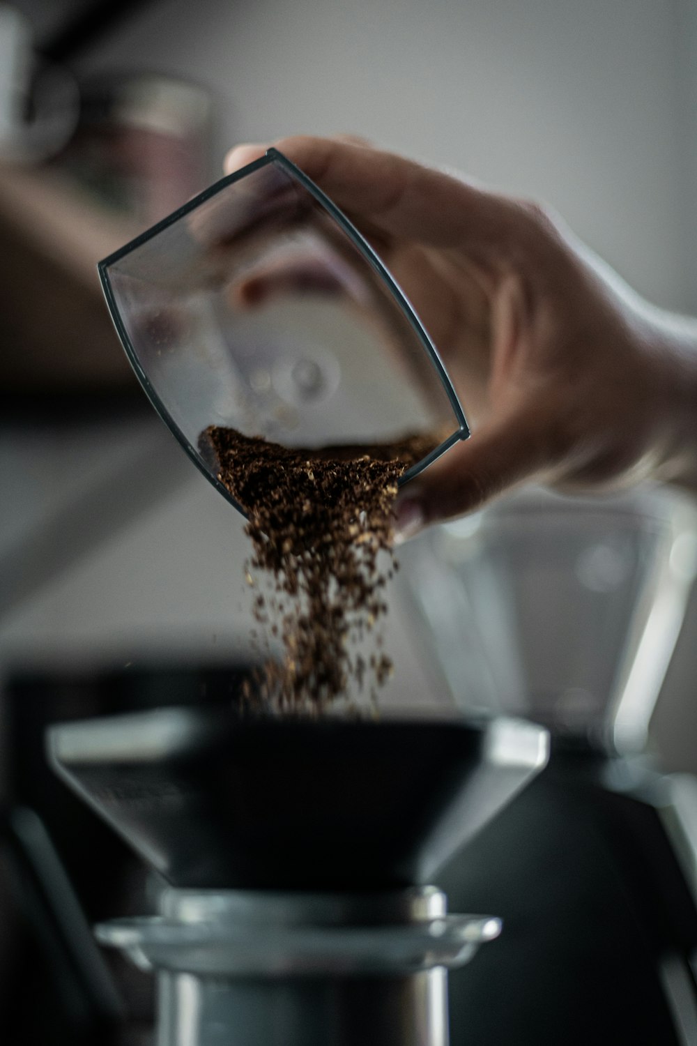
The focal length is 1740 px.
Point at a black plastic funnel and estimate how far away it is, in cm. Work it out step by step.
Location: (295, 792)
Edges: (60, 775), (533, 775)
Size in the image = 533 - 60 = 473 px
Physical size ≈ 9.0 cm
Distance = focal length · physical size / size in the image = 1740 · 9.0 / 473 = 33.1 cm
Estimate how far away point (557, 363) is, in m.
0.410
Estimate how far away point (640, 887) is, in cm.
40.3
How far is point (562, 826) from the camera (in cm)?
40.9
